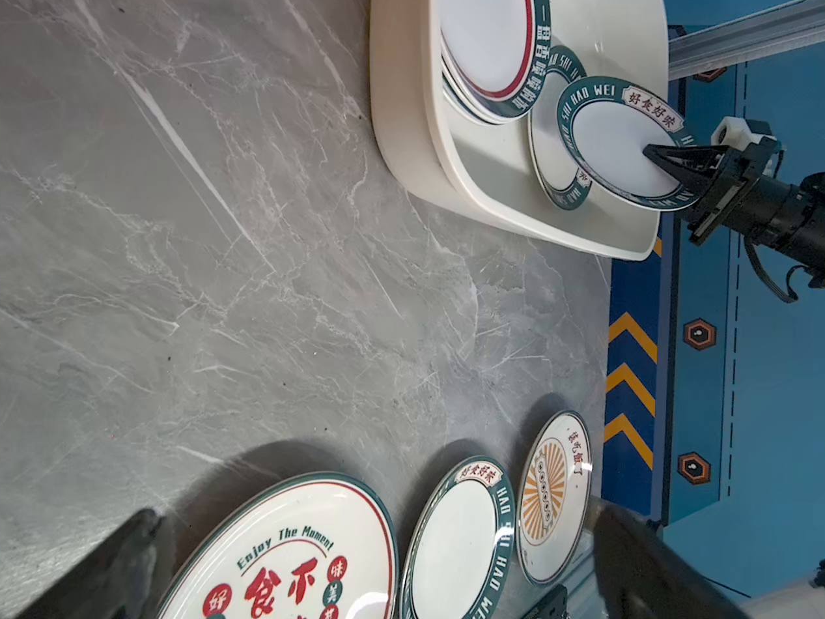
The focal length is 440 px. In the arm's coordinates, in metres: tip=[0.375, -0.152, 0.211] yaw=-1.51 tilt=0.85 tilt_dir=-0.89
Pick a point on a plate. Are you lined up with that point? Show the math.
Plate: pixel (277, 606)
Where the gripper would land if lowered vertically: (129, 380)
Offset right in the picture ≈ 0.087 m
Offset up in the picture ≈ -0.160 m
Picture right, in the arm's axes = (cos(yaw), sin(yaw)) = (cos(-1.51), sin(-1.51)) = (0.061, -0.998)
Picture up, in the arm's axes = (-sin(yaw), cos(yaw)) = (0.998, 0.061)
Move = offset right · picture right + offset up · picture up = 0.087 · (0.061, -0.998) + (-0.160) · (0.998, 0.061) = (-0.154, -0.097) m
Goal = tip + move = (0.375, -0.152) + (-0.154, -0.097) = (0.221, -0.249) m
Distance to move = √((-0.154)² + (-0.097)²) = 0.182 m
Lined up (within 0.02 m)? 0.182 ≥ 0.02, so no
